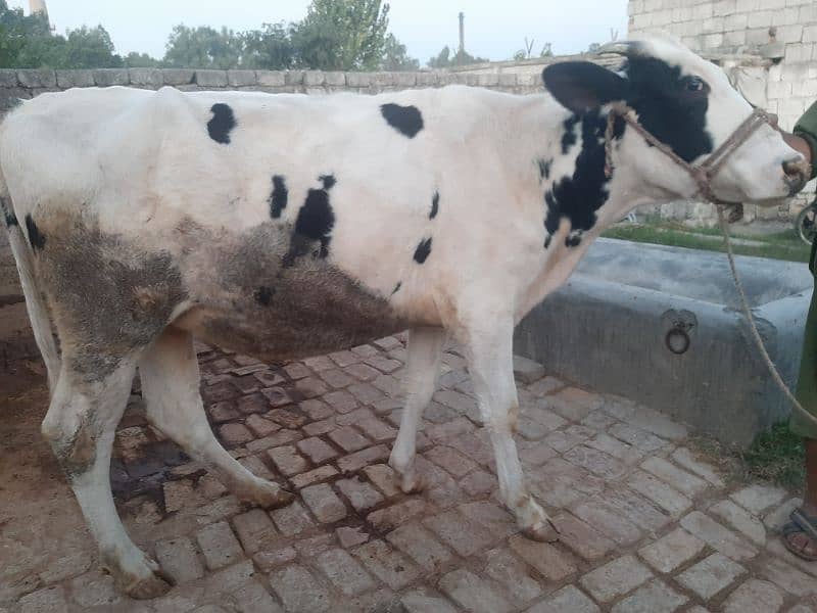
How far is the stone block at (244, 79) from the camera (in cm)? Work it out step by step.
Endpoints: (227, 78), (256, 78)
Physical size: about 32.2 cm
Size in the image = 256 - 227 = 29 px
Focal length: about 640 px
Distance from the camera = focal length * physical size / size in the image = 640 * 32.2 / 29 = 710.6 cm
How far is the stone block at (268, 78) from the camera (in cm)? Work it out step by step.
Endpoints: (257, 78), (285, 79)
Physical size: about 31.8 cm
Size in the image = sqrt((285 - 257)^2 + (79 - 78)^2) = 28 px
Distance from the camera = focal length * physical size / size in the image = 640 * 31.8 / 28 = 726.9 cm
